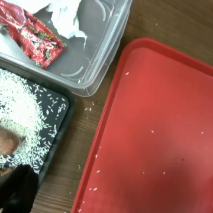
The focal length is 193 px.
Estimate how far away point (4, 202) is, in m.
0.073
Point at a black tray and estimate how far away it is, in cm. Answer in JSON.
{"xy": [51, 130], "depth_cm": 31.0}
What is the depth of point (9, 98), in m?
0.292
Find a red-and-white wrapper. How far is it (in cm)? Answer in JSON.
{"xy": [28, 29], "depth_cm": 28.4}
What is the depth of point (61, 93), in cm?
31.2
